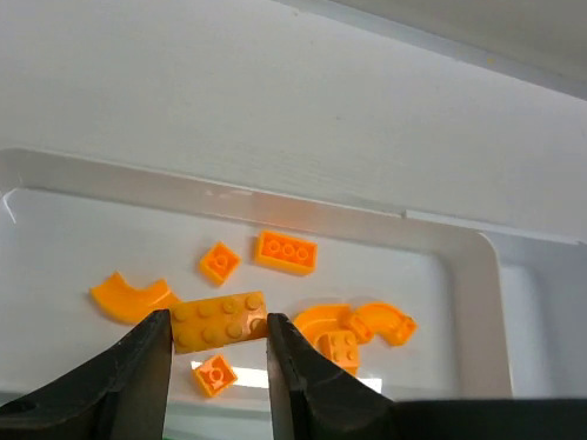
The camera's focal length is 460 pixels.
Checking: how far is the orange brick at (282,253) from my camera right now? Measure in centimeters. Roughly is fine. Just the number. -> 24
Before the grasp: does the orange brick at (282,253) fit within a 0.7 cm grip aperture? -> No
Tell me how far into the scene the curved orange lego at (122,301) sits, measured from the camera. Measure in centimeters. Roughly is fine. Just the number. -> 22
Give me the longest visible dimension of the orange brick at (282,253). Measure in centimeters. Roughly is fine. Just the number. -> 3
